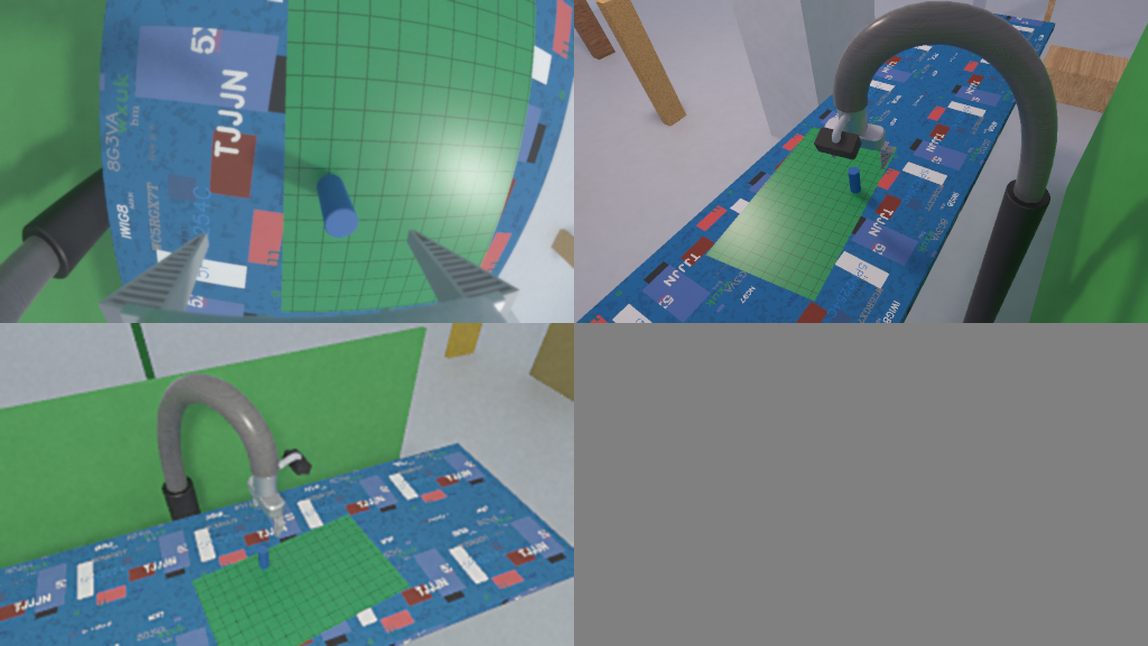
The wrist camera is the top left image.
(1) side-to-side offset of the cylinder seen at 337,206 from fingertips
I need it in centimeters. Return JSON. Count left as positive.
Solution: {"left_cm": -2.4}
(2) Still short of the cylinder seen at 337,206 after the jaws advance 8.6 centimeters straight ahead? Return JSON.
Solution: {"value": false}
